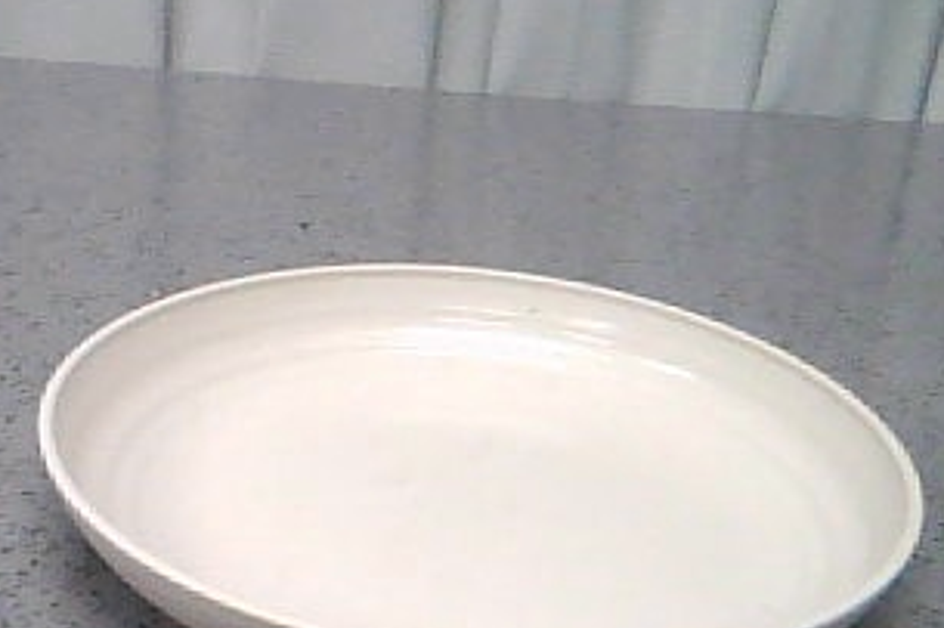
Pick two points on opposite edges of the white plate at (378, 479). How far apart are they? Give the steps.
Physical span ≈ 18.2 cm
Endpoints: (38, 437), (917, 546)
Span in pixels = √((917 − 38)² + (546 − 437)²) = 886 px
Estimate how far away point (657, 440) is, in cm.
39.2
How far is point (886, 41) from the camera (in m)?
0.75
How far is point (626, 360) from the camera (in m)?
0.42
